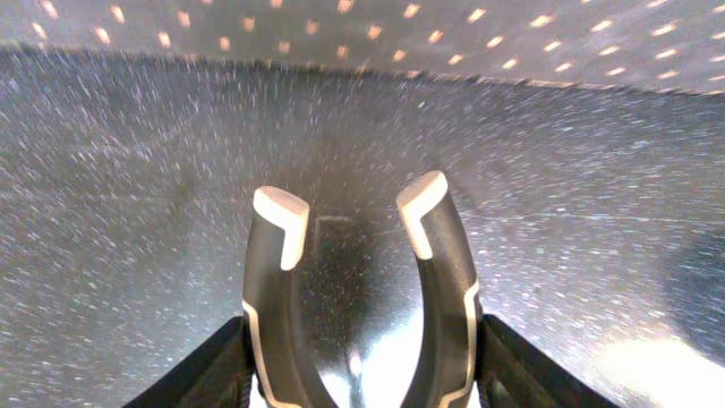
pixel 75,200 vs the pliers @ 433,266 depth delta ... 75 mm.
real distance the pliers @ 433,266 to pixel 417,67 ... 121 mm.
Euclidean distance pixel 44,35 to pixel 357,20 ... 139 mm.
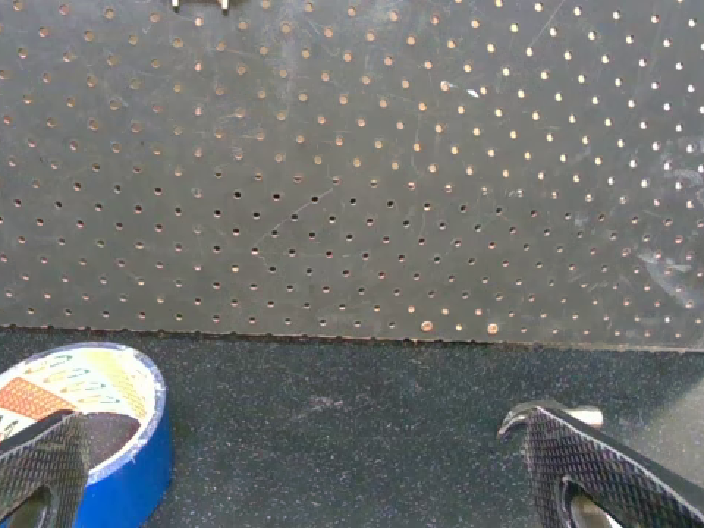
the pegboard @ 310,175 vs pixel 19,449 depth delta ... 241 mm.
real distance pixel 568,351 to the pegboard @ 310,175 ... 242 mm.
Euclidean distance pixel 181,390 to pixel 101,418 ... 48 mm.
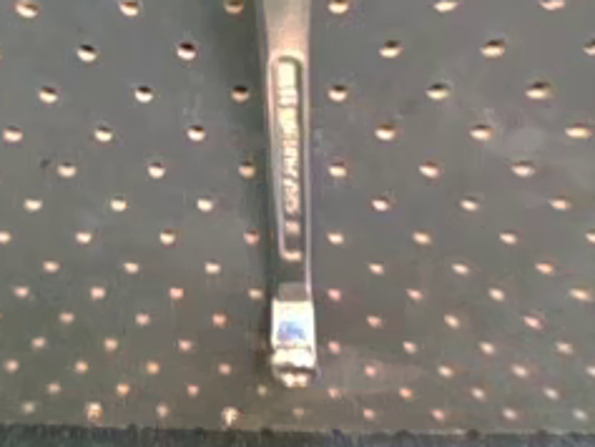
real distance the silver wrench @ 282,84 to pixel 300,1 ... 24 mm.
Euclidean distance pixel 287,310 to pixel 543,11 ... 119 mm.
